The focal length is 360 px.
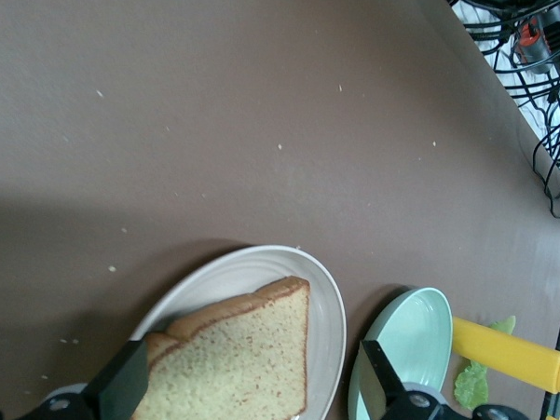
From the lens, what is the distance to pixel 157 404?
19.8 cm

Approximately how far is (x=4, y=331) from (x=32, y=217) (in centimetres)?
5.6

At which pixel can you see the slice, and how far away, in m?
(246,346), 0.240 m

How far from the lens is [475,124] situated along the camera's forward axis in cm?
49.1

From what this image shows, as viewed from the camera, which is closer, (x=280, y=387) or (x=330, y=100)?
(x=280, y=387)

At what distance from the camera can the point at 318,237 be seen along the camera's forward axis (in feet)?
1.011

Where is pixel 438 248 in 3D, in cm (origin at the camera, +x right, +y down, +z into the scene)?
(20.4, 4.9, 46.4)

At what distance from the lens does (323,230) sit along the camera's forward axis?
31.2 centimetres

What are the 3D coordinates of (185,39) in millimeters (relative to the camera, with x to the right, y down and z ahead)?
(-55, -100, 210)

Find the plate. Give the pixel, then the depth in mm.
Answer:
(325, 301), 298 mm

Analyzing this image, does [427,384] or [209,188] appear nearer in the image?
[209,188]

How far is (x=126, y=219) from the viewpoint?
200 mm

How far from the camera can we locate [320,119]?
0.292 meters

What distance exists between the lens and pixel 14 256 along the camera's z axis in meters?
0.168

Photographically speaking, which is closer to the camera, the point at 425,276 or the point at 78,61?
the point at 78,61

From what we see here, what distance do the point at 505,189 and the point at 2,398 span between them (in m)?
0.683

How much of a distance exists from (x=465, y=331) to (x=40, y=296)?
49.4 cm

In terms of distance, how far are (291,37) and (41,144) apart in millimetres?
178

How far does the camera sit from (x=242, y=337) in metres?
0.236
